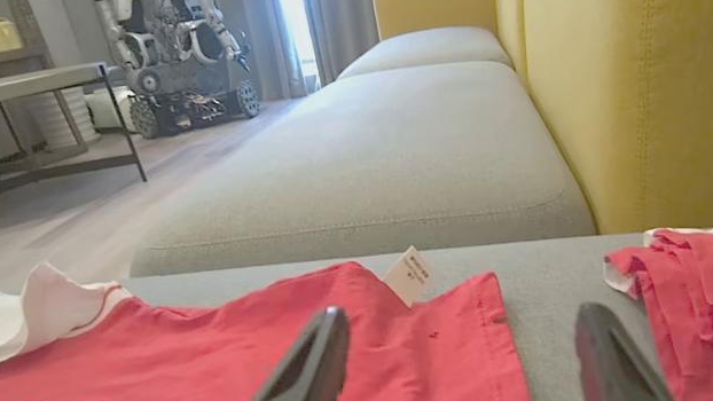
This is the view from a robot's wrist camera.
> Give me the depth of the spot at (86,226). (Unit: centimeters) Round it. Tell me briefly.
The depth of the spot at (86,226) is 205 centimeters.
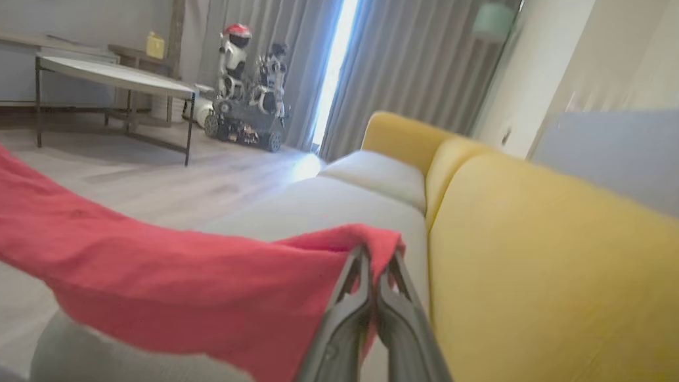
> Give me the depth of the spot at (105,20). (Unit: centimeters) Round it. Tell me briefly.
The depth of the spot at (105,20) is 263 centimeters.
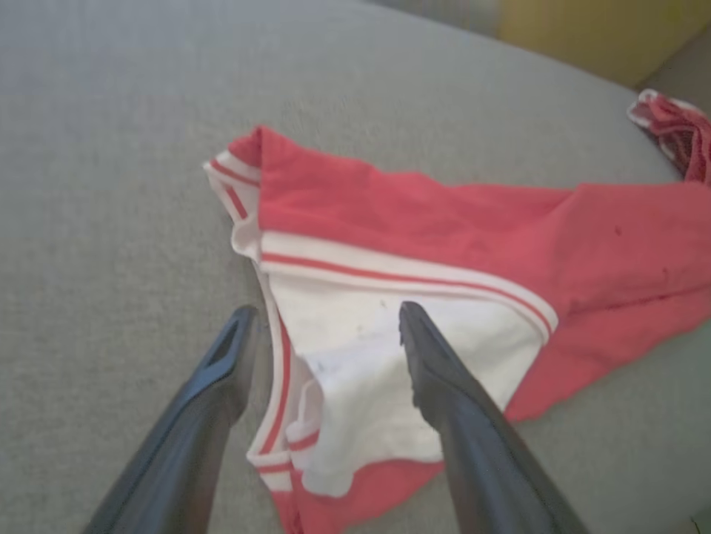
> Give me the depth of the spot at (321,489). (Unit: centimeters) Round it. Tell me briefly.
The depth of the spot at (321,489) is 13 centimeters.
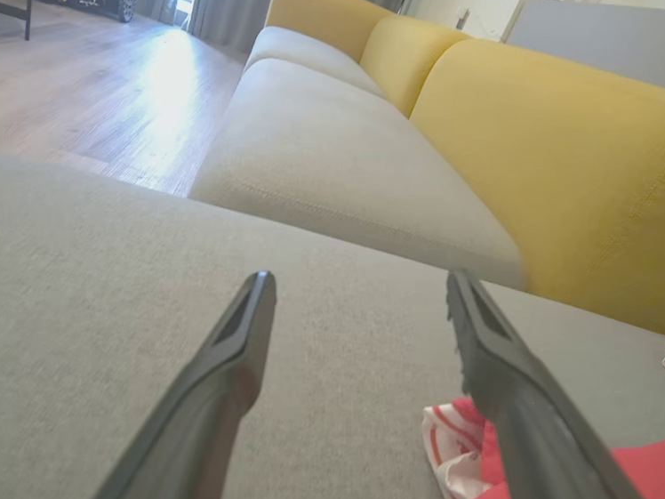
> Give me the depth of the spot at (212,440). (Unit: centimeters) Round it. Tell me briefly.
The depth of the spot at (212,440) is 7 centimeters.
